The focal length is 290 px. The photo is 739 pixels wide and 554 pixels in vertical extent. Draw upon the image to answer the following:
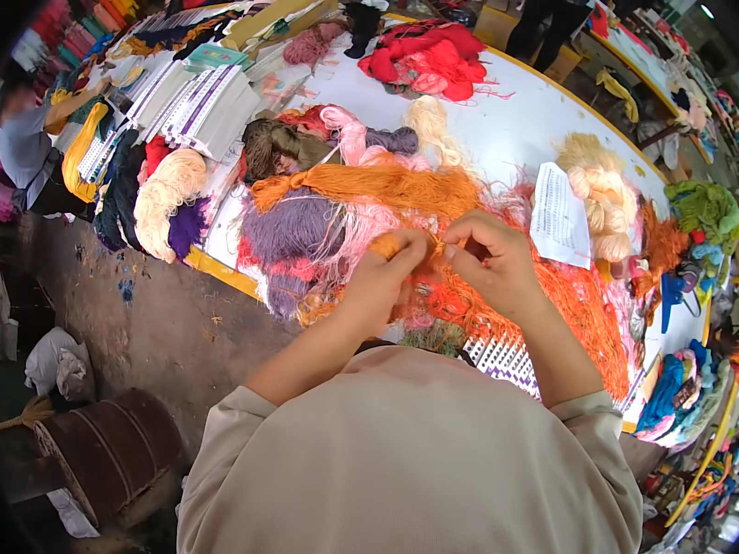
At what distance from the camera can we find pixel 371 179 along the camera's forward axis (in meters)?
0.609

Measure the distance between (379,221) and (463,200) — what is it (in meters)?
0.232

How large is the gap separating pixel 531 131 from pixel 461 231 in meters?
0.818

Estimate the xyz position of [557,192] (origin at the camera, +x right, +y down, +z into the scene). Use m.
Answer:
(0.539, -0.247, 0.665)

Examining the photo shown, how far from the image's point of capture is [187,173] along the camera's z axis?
66.3 centimetres

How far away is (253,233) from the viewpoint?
0.638 m

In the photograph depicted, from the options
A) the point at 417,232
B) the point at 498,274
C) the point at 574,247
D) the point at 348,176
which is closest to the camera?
the point at 498,274

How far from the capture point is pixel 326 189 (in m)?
0.580

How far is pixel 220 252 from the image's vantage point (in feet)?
2.375

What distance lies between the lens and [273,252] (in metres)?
0.623

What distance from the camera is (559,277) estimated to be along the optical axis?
0.660 m

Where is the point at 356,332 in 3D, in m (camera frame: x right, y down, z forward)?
(-0.014, 0.058, 0.293)

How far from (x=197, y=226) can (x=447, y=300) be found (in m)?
0.723

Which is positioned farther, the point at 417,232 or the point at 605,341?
the point at 605,341

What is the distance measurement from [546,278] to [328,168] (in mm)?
616

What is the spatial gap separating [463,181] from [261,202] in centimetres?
52.2

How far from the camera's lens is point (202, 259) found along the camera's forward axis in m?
0.710

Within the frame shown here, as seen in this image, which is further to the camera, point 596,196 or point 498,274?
point 596,196

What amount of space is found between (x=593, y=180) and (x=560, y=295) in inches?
15.36

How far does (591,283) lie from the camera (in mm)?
670

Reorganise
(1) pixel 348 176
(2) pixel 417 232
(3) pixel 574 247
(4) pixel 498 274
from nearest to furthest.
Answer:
1. (4) pixel 498 274
2. (2) pixel 417 232
3. (1) pixel 348 176
4. (3) pixel 574 247

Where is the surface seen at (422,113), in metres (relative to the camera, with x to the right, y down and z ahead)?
(0.153, -0.490, 0.738)
